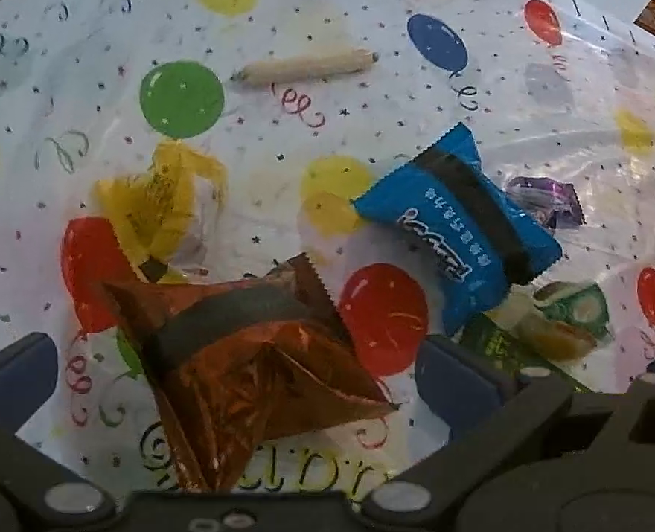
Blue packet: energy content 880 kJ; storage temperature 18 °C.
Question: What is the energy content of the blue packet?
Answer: The blue packet has an energy content of 880 kJ.

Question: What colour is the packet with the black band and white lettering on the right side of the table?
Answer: It is bright blue.

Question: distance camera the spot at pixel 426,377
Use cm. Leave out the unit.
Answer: 13.5

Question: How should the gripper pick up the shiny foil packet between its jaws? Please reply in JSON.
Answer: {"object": "shiny foil packet", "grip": "close the jaws gently around the body", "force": "light", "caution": "avoid crushing the contents or tearing the wrapper"}

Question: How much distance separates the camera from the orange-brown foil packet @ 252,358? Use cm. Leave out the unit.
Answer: 16.2

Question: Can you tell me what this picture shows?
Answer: A gripper is held over a festive balloon-print tablecloth scattered with several wrapped packets and a pale stick-like object.

